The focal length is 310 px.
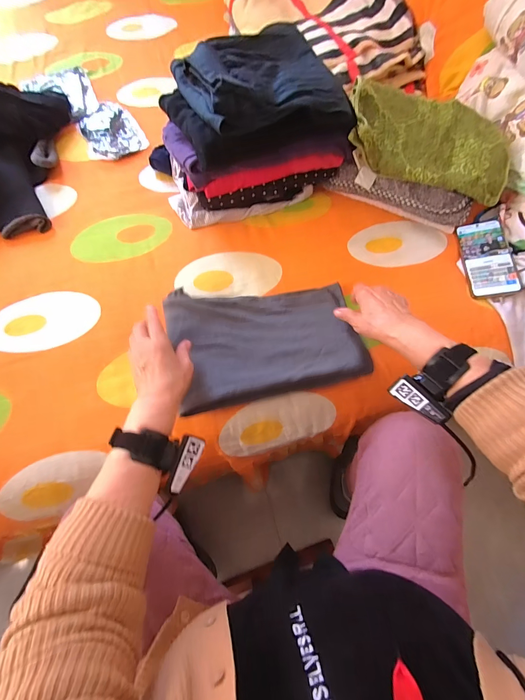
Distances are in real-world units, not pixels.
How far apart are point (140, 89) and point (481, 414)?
1.006m

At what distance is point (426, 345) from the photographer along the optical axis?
36.2 cm

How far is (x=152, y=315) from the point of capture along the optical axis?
434 mm

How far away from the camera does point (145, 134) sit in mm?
700

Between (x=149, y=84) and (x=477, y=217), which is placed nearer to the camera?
(x=477, y=217)

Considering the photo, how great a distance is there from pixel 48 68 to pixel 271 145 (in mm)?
762

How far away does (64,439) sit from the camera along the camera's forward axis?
469 mm

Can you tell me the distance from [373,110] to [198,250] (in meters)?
0.420

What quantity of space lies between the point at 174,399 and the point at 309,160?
49.2cm

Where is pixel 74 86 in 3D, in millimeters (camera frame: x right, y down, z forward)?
(-467, -655, 770)

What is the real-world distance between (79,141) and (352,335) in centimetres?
74.6

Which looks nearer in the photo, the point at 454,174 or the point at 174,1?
the point at 454,174

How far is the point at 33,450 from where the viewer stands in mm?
468

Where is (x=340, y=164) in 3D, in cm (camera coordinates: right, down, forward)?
(15.2, -36.1, 60.2)

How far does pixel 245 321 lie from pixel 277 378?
115mm

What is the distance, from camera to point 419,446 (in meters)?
0.417

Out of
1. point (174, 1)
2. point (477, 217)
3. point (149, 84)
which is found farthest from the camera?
point (174, 1)

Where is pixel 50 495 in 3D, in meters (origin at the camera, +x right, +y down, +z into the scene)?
(-0.313, 0.214, 0.456)

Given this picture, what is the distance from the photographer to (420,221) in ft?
2.091

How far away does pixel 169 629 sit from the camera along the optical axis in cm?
35.9

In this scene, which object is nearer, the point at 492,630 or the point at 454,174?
the point at 454,174

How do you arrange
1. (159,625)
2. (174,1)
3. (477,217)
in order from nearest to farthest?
(159,625) < (477,217) < (174,1)

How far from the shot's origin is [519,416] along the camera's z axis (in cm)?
28.5
